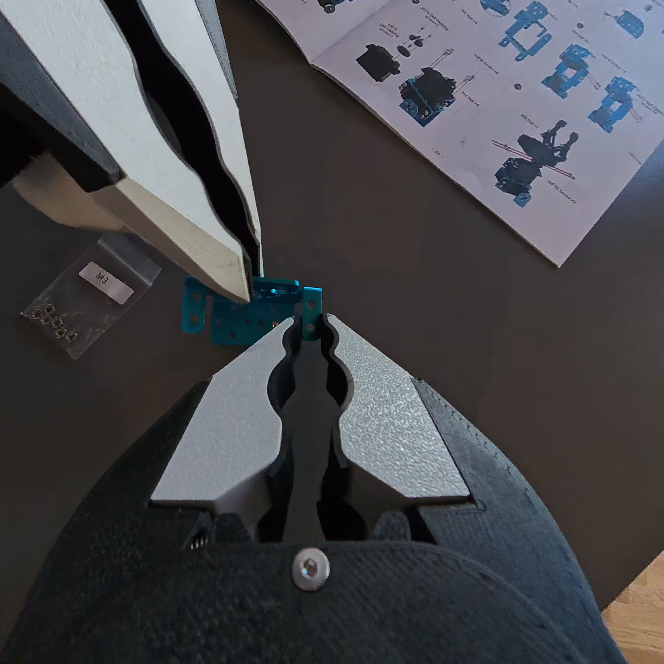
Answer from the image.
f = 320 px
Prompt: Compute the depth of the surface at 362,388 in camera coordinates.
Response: About 9.2cm.

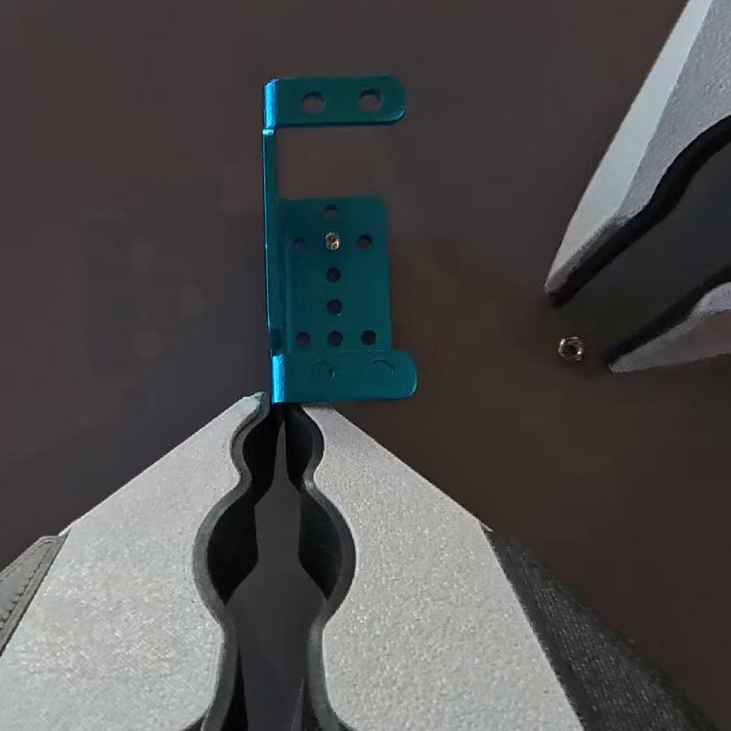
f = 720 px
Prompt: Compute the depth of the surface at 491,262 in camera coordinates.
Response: About 17.0cm.

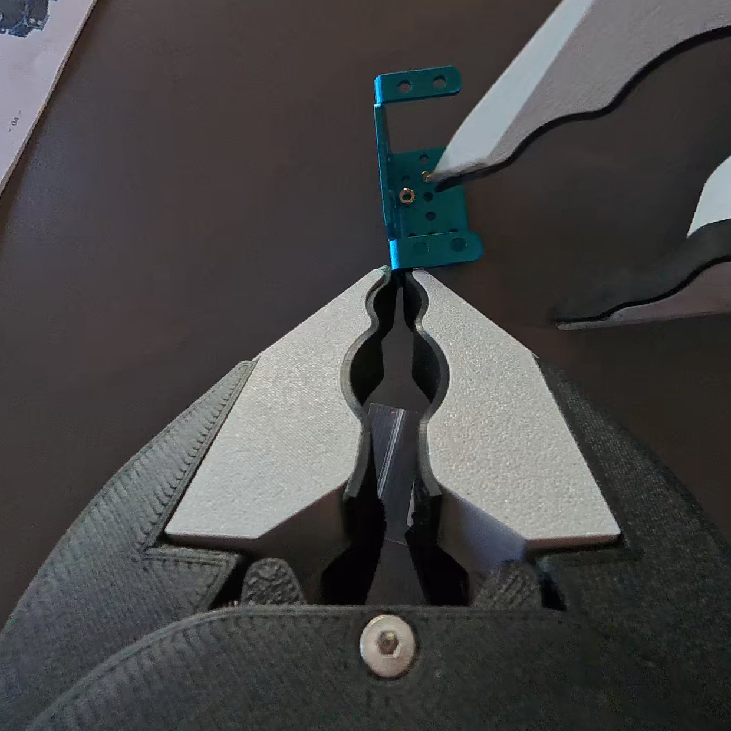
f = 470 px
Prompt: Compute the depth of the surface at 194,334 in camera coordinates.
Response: About 17.4cm.

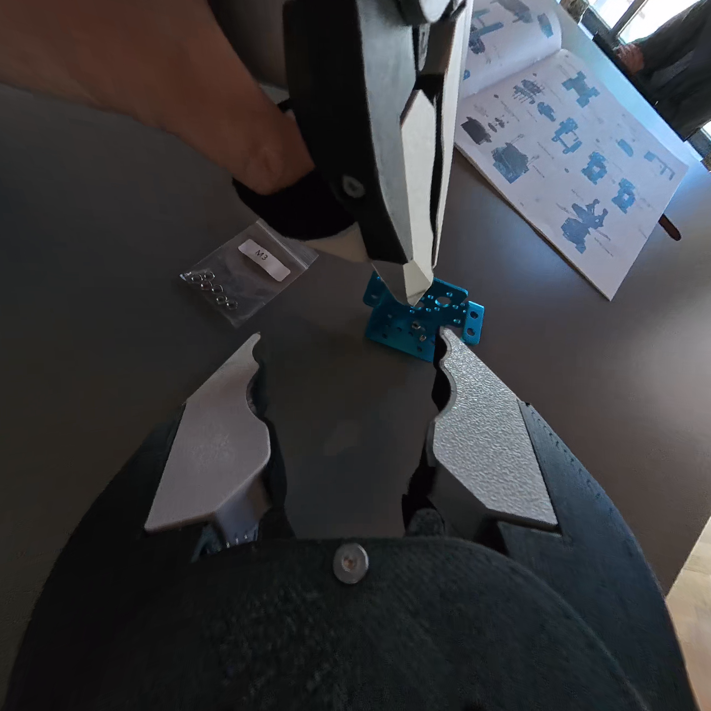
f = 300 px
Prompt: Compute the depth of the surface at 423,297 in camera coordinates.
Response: About 15.7cm.

